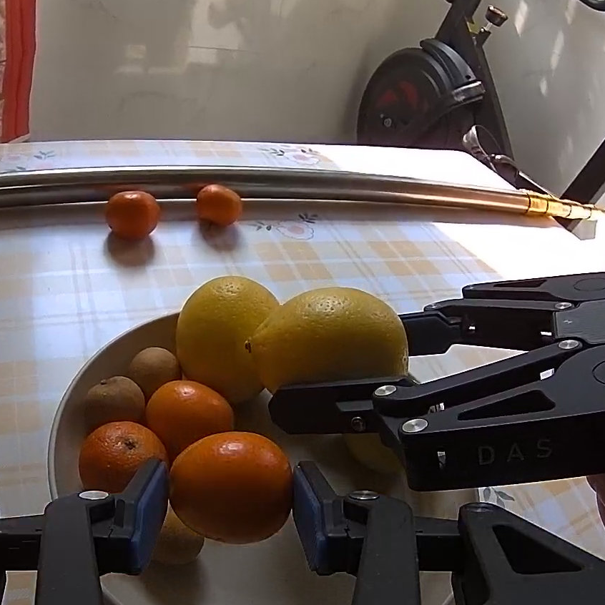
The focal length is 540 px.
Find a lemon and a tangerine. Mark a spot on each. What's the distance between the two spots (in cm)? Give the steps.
Lemon: pixel (330, 334), depth ≈ 18.9 cm
Tangerine: pixel (230, 485), depth ≈ 14.2 cm
Difference in the image plane ≈ 5.5 cm
Depth difference = 18.9 − 14.2 = 4.7 cm
Total distance = √(difference in the image plane² + depth difference²) = √(5.5² + 4.7²) = 7.2 cm
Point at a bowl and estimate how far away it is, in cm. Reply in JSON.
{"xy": [266, 579], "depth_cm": 20.5}
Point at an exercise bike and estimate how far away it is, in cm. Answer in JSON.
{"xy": [433, 95], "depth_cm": 118.3}
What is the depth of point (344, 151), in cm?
59.2
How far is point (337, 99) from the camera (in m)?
1.555
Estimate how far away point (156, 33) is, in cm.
126.6
